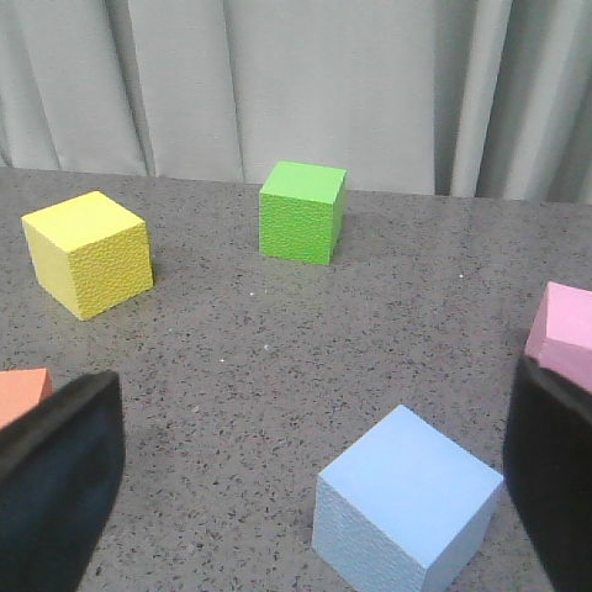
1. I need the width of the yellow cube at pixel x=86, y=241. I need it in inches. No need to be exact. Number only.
4
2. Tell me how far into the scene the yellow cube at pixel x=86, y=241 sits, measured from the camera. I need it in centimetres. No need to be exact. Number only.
41
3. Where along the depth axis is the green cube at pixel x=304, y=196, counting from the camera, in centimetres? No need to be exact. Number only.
48
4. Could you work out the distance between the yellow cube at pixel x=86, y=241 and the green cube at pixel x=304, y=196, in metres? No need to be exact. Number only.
0.16
